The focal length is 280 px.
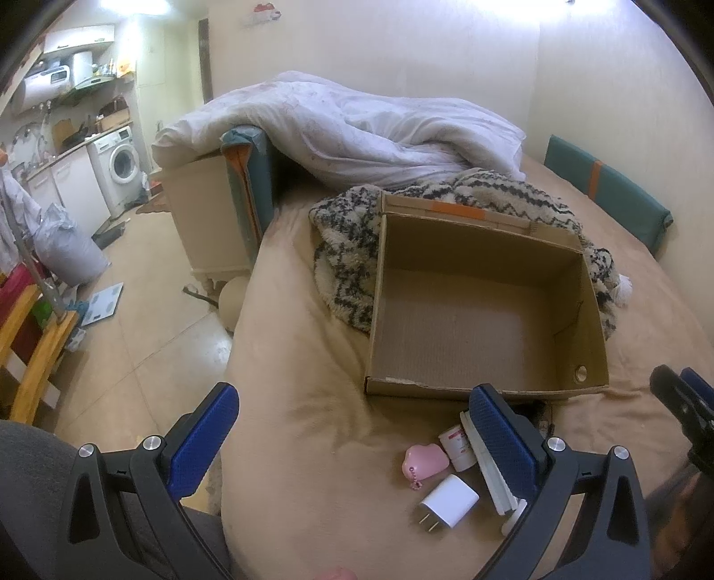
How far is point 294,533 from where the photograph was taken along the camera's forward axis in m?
0.188

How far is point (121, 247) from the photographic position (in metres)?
1.397

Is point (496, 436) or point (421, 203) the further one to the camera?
point (421, 203)

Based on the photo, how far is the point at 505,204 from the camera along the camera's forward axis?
1.570 feet

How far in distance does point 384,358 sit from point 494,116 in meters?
1.402

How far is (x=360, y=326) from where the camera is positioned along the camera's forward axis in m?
0.359

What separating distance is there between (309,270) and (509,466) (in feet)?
1.356

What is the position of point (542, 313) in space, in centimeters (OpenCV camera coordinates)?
(28.8, 1.5, 34.9)

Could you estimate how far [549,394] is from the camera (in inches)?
8.33

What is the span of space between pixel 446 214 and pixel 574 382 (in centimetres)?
34.7

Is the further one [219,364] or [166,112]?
[166,112]

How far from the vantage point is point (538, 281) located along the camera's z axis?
35.2 cm

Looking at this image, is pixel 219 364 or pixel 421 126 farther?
pixel 219 364

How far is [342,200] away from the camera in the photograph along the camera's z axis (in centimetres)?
49.3

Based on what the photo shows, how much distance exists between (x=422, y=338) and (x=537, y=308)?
197mm

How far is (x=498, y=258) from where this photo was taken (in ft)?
1.079

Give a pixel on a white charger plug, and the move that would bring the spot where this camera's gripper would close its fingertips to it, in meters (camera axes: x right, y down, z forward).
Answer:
(448, 499), offset (0.087, 0.145, 0.064)

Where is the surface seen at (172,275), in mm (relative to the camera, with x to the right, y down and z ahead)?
(-906, -139, 1159)
